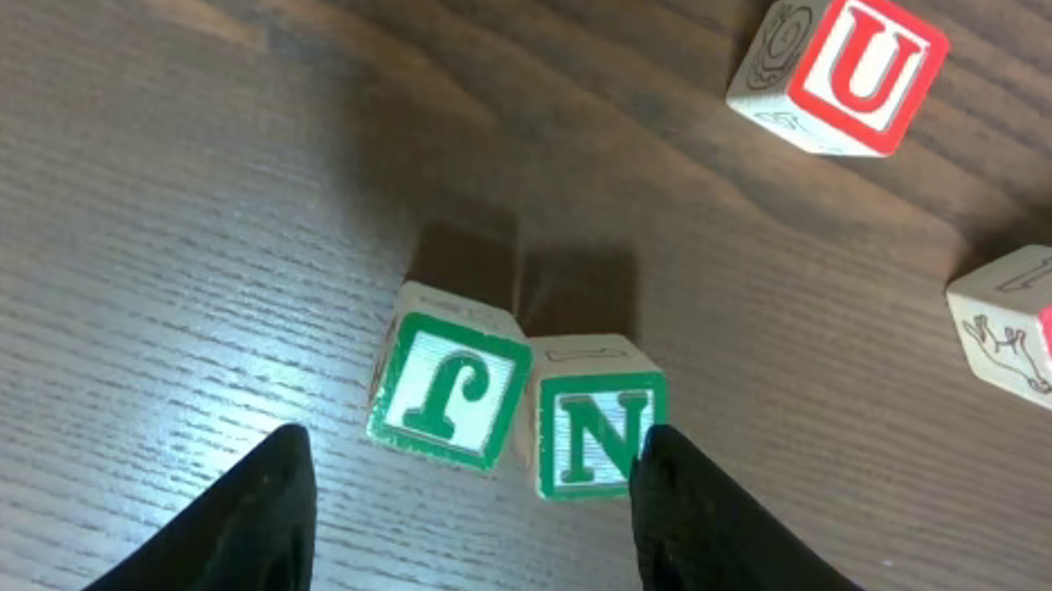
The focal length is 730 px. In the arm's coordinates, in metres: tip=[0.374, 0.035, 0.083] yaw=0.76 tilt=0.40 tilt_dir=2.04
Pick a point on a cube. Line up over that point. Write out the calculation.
Cube: at (455, 358)
Spot straight below the gripper: (427, 347)
Error right in the image ≈ 0.006 m
Error up in the image ≈ -0.002 m
Image right, in the arm's axes = (cos(yaw), sin(yaw)) = (cos(0.76), sin(0.76)) = (0.725, 0.689)
Image up, in the arm's axes = (-sin(yaw), cos(yaw)) = (-0.689, 0.725)
Move = error right × image right + error up × image up = 0.006 × (0.725, 0.689) + (-0.002) × (-0.689, 0.725) = (0.006, 0.003) m
Goal = tip + move = (0.374, 0.035) + (0.006, 0.003) = (0.380, 0.038) m
Length of the move = √(0.006² + 0.003²) = 0.007 m
Lined up before the move (within 0.02 m)? 0.007 < 0.02, so yes
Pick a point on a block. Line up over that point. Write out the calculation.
Block: at (846, 59)
Spot straight below the gripper: (427, 347)
Error right in the image ≈ 0.092 m
Error up in the image ≈ 0.063 m
Image right, in the arm's axes = (cos(yaw), sin(yaw)) = (cos(0.76), sin(0.76)) = (0.725, 0.689)
Image up, in the arm's axes = (-sin(yaw), cos(yaw)) = (-0.689, 0.725)
Move = error right × image right + error up × image up = 0.092 × (0.725, 0.689) + 0.063 × (-0.689, 0.725) = (0.023, 0.109) m
Goal = tip + move = (0.374, 0.035) + (0.023, 0.109) = (0.397, 0.144) m
Length of the move = √(0.023² + 0.109²) = 0.111 m
Lined up before the move (within 0.02 m)? 0.111 ≥ 0.02, so no
